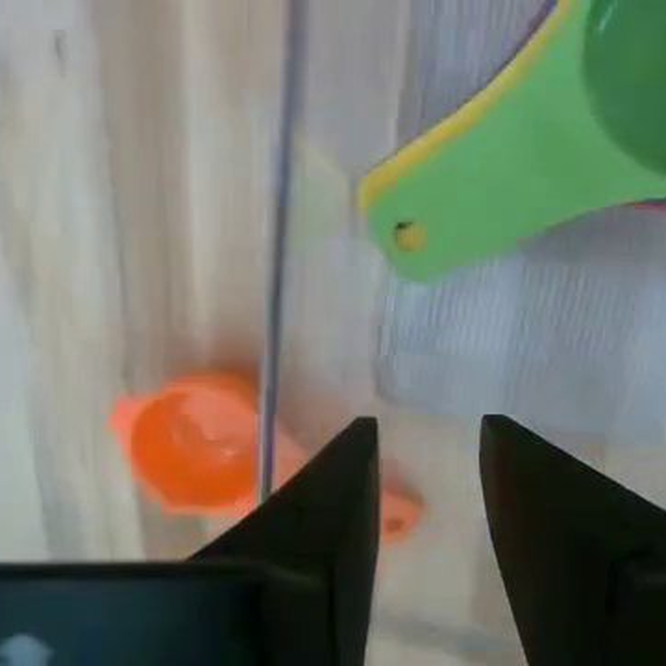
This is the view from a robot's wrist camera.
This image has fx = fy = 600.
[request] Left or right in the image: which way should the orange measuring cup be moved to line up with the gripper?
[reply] right
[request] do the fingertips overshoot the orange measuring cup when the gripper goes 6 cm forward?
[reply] no
